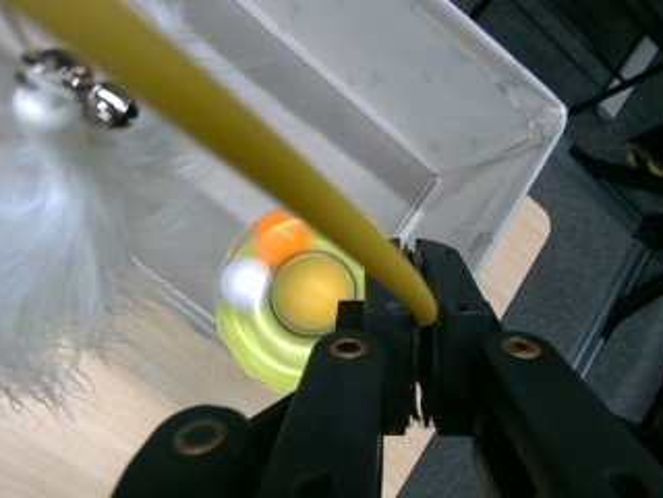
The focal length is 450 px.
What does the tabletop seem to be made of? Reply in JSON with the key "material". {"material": "wood"}
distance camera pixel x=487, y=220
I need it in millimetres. ~322 millimetres
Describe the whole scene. A black gripper is holding a yellow stick with fluffy white feathers and small silver bells hanging nearby. Below it, a yellow-green round object with an orange ball and a white ball sits by a pale grey bin on a light wooden table. Dark grey flooring and some black equipment can be seen on the right.
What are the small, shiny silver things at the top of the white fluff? They look like small metal bells.
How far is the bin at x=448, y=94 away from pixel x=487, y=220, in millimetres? ~135 millimetres
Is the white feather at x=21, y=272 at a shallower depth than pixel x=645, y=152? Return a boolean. true
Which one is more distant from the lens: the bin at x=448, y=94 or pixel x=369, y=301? the bin at x=448, y=94
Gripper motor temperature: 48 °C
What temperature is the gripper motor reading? The gripper motor is reading 48 °C.
